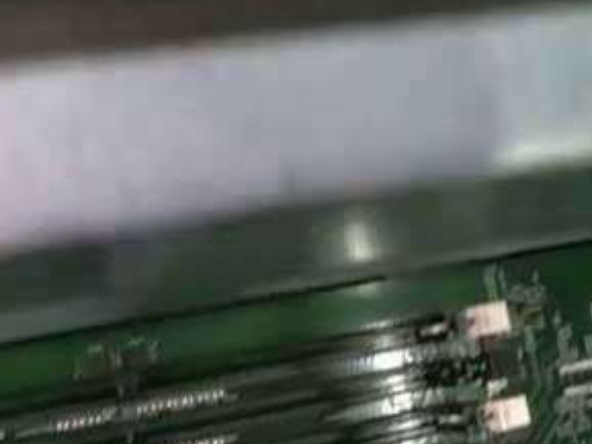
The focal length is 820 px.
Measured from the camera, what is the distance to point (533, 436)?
0.194 metres

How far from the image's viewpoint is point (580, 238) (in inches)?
7.85

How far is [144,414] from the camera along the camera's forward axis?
0.564ft

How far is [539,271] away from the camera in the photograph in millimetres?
204

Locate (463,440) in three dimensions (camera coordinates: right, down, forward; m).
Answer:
(0.038, 0.050, 0.184)

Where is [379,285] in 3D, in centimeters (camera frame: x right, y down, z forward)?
(1.9, 1.5, 19.1)

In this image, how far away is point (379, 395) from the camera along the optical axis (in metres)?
0.184

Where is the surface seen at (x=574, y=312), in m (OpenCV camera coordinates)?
(0.069, 0.023, 0.204)

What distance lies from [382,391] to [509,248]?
0.044 metres

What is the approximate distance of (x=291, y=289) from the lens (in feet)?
0.592

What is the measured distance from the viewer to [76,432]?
168 mm

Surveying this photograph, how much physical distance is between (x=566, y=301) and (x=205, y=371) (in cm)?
9.2

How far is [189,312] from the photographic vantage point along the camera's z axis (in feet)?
0.585

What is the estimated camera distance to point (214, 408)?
17.6cm

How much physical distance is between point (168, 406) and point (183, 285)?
3.9cm
